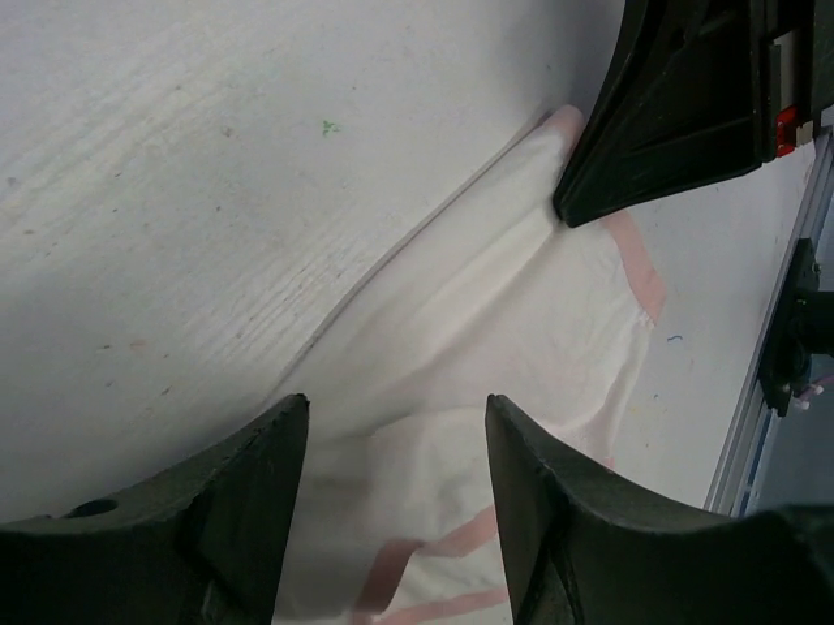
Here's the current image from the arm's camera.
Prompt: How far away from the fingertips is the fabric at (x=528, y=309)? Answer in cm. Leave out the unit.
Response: 10

